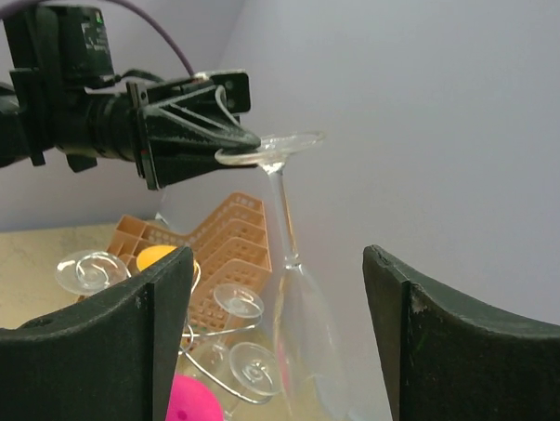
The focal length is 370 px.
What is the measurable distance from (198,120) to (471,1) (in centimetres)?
68.7

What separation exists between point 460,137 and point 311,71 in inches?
15.04

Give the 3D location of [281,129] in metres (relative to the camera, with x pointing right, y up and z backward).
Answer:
(0.005, 0.208, -0.944)

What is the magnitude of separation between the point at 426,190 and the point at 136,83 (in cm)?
63.9

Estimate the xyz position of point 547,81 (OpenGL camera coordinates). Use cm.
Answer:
(46.1, 22.2, -62.1)

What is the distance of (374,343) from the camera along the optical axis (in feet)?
2.698

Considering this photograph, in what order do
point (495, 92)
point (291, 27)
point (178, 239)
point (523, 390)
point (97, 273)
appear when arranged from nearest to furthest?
point (523, 390)
point (97, 273)
point (495, 92)
point (291, 27)
point (178, 239)

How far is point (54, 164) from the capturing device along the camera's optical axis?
87.4 centimetres

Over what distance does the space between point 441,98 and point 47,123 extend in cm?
68.0

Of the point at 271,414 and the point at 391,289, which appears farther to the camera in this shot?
the point at 271,414

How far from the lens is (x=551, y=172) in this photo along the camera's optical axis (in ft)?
2.047

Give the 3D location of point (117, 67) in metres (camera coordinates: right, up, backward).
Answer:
(-0.379, 0.334, -0.847)

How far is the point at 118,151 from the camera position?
0.292 m

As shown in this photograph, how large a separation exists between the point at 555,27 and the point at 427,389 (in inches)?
30.12

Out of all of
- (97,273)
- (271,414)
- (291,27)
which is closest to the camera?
(97,273)

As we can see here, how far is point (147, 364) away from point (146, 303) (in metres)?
0.017

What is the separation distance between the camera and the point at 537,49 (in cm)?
62.7

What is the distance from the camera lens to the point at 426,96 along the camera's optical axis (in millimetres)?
737

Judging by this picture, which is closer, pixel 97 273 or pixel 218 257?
pixel 97 273

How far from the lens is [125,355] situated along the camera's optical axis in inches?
3.34

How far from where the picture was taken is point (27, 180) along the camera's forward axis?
845mm

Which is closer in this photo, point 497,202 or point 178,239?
point 497,202

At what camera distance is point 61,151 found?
1.044 feet
